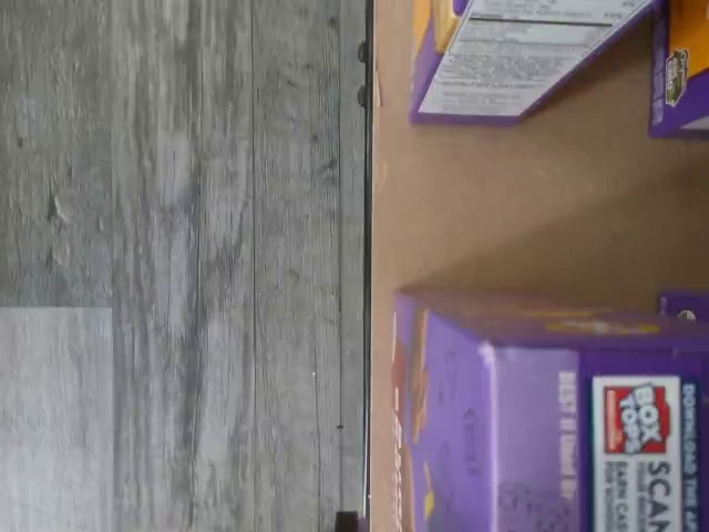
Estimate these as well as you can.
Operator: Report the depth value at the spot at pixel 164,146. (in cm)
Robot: 36.1
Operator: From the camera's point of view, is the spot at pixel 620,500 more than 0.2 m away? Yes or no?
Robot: No
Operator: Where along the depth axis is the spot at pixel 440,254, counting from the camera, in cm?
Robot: 29.7
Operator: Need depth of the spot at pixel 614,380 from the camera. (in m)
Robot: 0.096
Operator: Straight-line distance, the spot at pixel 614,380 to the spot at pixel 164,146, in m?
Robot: 0.313
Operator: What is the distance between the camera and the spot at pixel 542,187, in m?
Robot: 0.296
